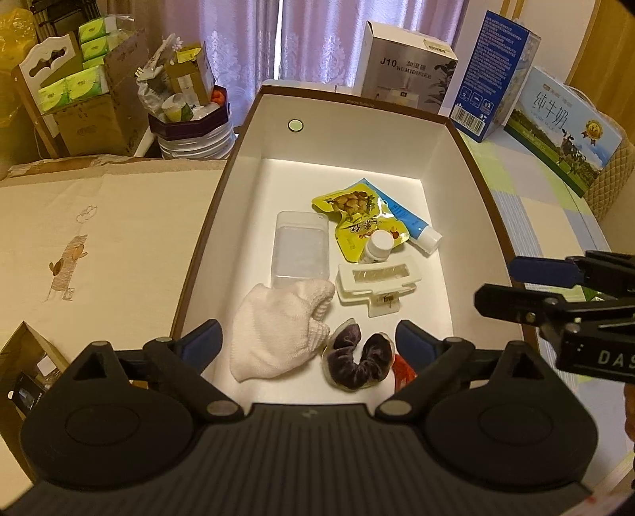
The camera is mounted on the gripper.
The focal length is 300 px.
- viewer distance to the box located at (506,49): 13.8 inches
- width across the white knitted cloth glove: 3.1 inches
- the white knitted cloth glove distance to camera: 8.6 inches
